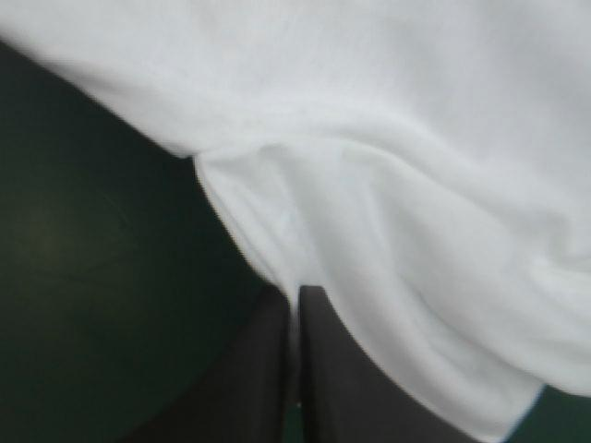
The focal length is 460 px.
**Question:** What is the distance between the spot at pixel (119, 360) and the T-shirt seen at (388, 185), measured point to point? Measure in centimeters. Return JSON.
**Answer:** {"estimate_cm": 11.4}

**Question:** How far is the spot at pixel (220, 409) to the spot at pixel (20, 275)? Measure in centimeters. Return JSON.
**Answer:** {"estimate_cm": 11.4}

**Question:** In this picture, how far from the camera is the T-shirt seen at (388, 185)? Measure in centimeters. Return JSON.
**Answer:** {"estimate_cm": 16.0}

**Question:** How far back from the lens is the spot at pixel (20, 275)? Measure in centimeters. Return JSON.
**Answer:** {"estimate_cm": 15.0}

**Question:** Of the spot at pixel (338, 127) and the spot at pixel (461, 306), which has the smaller depth? Return JSON.
**Answer:** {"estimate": "spot at pixel (338, 127)"}

**Question:** Along the viewing direction, how far away is the spot at pixel (161, 216)? Measure in centimeters. Return JSON.
**Answer:** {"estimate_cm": 15.2}

**Question:** So how far away from us is the spot at pixel (220, 409) in this picture? Measure in centimeters. Return JSON.
**Answer:** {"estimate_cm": 6.6}

**Question:** Taking depth into account, what's the distance between the spot at pixel (528, 67) and the spot at pixel (161, 216)? Measure in centimeters. Return JSON.
**Answer:** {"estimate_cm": 13.9}

